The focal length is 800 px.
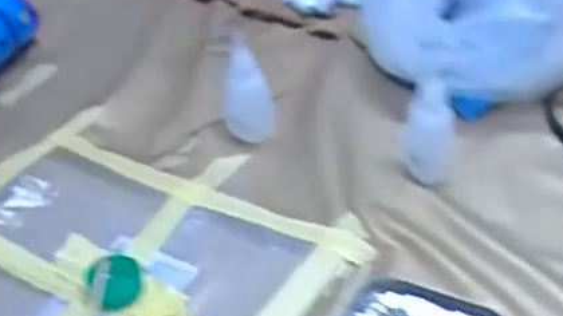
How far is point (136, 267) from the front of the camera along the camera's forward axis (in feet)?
1.466

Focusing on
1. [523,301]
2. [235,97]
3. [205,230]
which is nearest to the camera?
[523,301]

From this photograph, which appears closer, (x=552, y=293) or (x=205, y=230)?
(x=552, y=293)

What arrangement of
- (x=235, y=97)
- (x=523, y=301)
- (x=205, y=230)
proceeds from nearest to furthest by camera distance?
(x=523, y=301), (x=205, y=230), (x=235, y=97)

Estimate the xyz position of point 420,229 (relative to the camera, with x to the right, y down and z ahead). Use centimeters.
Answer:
(8.3, 4.3, 47.5)

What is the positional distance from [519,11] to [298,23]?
207 mm

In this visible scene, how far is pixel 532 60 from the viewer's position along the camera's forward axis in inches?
20.50

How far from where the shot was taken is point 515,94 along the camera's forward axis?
1.772 feet

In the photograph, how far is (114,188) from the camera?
514mm

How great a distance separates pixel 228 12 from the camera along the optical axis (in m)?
0.703

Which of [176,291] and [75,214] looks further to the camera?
[75,214]

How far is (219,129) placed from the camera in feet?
1.840

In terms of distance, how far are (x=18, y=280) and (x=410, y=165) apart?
10.04 inches

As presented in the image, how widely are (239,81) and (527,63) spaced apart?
0.619 feet

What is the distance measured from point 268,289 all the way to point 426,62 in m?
0.198

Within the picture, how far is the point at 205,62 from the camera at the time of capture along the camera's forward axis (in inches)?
24.04

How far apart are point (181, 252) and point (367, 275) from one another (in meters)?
0.114

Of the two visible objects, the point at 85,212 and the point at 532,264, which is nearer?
the point at 532,264

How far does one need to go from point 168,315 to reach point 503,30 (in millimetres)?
283

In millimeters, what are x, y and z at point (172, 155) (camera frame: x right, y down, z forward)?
(-73, -1, 534)

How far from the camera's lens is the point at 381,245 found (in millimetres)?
457

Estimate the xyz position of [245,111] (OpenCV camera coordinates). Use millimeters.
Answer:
(-25, -32, 567)

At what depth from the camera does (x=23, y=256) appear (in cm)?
46.9
